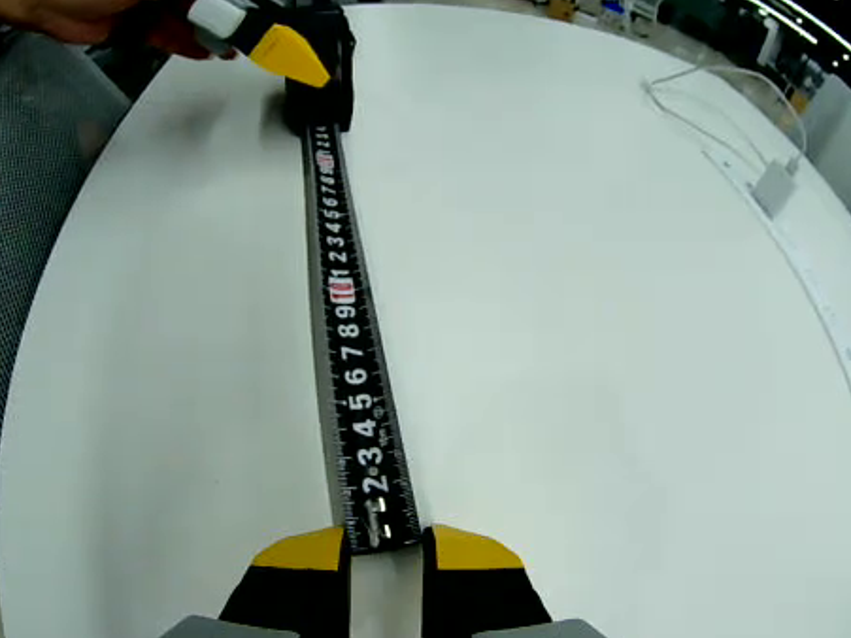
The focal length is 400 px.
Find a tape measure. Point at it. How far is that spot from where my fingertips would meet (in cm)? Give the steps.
Where the fingertips would meet: pixel (400, 510), depth ~ 12.5 cm
Tape measure: pixel (365, 448), depth ~ 12.6 cm
Forward = object depth - fingertip depth = 12.6 - 12.5 = 0.1 cm
Right of the fingertips ~ -1.2 cm
Down from the fingertips ~ -2.3 cm
Straight-line distance = sqrt(forward**2 + right**2 + down**2) = sqrt(0.1**2 + (-1.2)**2 + (-2.3)**2) = 2.6 cm
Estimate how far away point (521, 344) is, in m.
0.165
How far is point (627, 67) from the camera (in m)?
0.388
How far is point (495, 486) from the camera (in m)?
0.135
